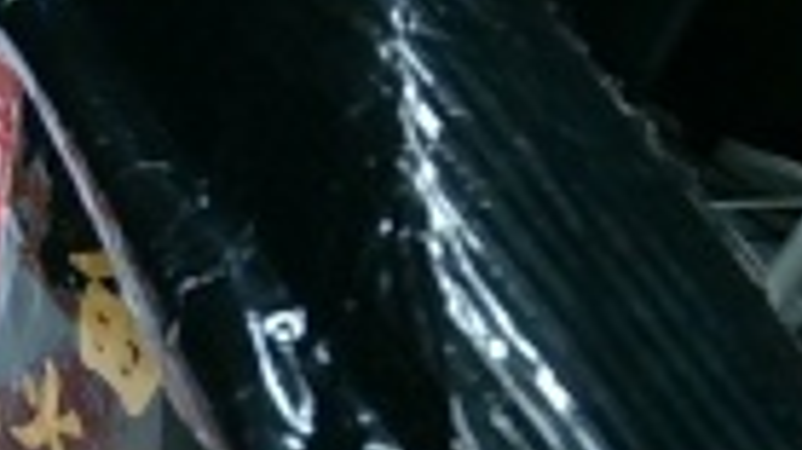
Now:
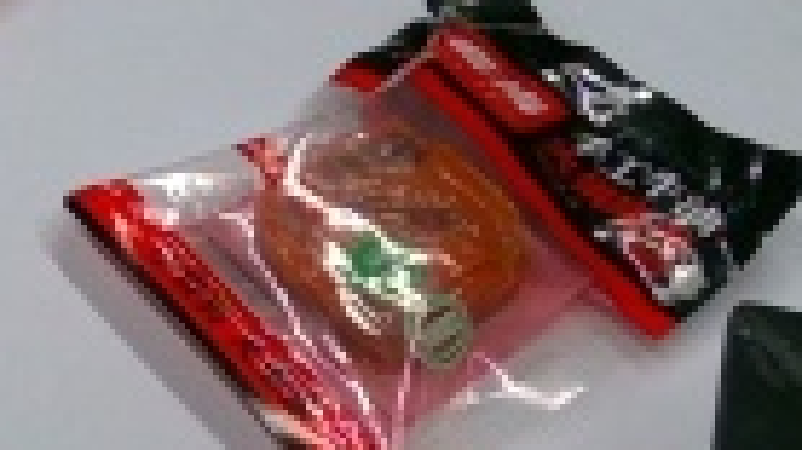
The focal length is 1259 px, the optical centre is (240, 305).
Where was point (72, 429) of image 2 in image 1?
out of view
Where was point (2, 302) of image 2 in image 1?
out of view
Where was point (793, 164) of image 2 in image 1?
out of view
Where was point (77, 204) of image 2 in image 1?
out of view
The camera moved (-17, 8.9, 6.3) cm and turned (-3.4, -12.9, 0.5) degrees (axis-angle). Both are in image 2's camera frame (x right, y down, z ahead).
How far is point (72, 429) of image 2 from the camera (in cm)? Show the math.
Same point in image 1: out of view, so can't triangulate
Depth by eye ~ 26.6 cm
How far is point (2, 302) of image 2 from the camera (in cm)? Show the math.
Same point in image 1: out of view, so can't triangulate
Depth by eye ~ 28.8 cm
